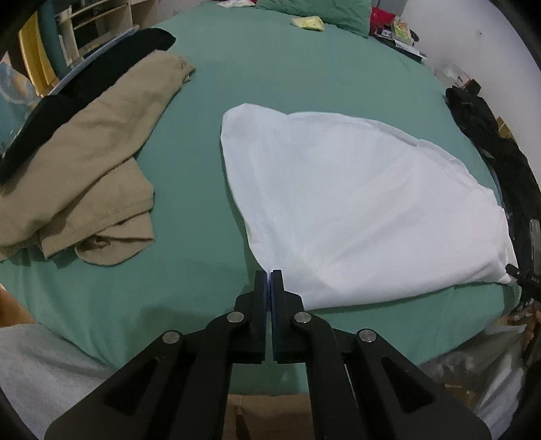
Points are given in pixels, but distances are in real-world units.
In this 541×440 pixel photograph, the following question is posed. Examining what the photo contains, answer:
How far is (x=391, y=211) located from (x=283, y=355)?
17.8cm

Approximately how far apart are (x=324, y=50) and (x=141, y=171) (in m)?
0.531

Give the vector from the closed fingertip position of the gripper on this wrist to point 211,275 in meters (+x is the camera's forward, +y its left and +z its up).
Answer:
(0.024, 0.044, -0.007)

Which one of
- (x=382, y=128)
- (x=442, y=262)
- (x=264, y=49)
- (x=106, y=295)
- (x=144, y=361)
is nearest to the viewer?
(x=144, y=361)

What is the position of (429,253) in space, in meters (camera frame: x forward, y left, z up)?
(0.170, -0.169, -0.034)

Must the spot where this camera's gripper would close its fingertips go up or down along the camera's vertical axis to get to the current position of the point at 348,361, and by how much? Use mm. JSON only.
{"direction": "down", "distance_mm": 20}

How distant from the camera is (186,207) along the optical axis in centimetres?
17.3

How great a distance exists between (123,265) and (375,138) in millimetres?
315

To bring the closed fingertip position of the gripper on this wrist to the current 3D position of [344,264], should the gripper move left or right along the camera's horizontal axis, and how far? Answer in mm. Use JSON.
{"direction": "right", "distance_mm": 61}

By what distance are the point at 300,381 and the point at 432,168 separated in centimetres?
32.1

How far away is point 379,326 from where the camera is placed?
0.506 feet

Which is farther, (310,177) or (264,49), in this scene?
(264,49)

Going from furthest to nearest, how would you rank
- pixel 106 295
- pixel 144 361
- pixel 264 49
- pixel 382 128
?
pixel 264 49 > pixel 382 128 > pixel 106 295 > pixel 144 361

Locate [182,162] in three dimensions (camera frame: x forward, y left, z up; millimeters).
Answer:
(190, 85, 58)

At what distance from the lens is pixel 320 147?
0.208 metres

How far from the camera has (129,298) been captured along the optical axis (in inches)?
5.28

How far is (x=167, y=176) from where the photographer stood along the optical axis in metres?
0.182

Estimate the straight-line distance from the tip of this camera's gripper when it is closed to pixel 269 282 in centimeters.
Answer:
1.1

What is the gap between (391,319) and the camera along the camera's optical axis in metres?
0.159

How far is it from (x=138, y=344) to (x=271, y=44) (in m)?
0.575

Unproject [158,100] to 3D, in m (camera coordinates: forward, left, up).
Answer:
(0.194, 0.131, 0.145)

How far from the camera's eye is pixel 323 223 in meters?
0.171

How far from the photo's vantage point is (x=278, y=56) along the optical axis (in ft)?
1.074

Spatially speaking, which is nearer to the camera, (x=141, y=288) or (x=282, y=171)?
(x=141, y=288)

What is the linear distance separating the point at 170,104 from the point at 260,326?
27.7 centimetres

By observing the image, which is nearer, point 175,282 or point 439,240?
point 175,282

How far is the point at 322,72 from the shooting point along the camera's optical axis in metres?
0.320
